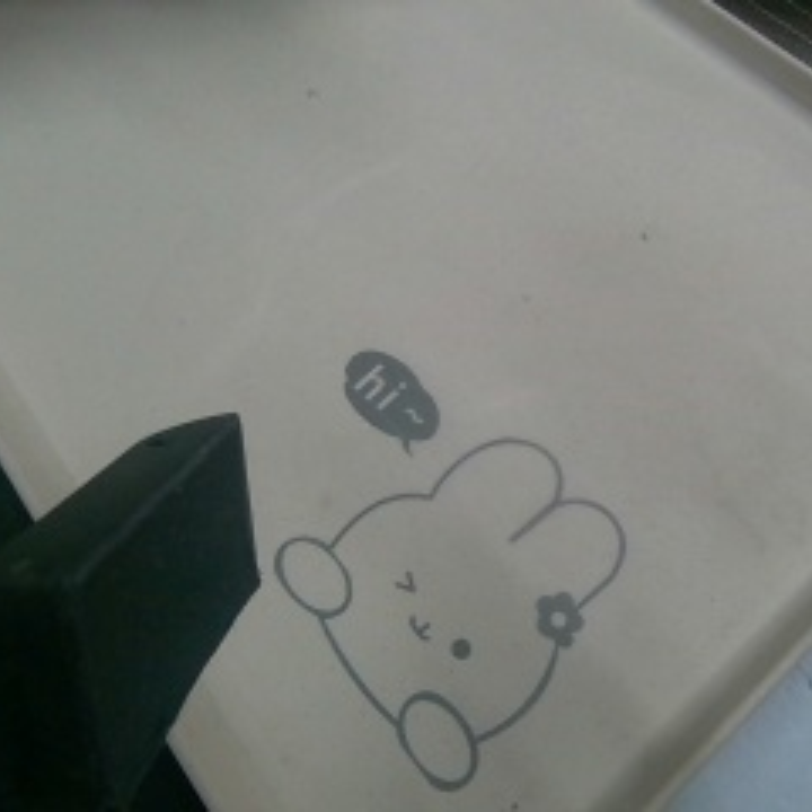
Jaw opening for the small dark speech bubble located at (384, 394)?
1.7 cm
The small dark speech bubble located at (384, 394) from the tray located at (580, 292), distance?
6.5 cm
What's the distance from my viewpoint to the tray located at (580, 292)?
21.7 cm
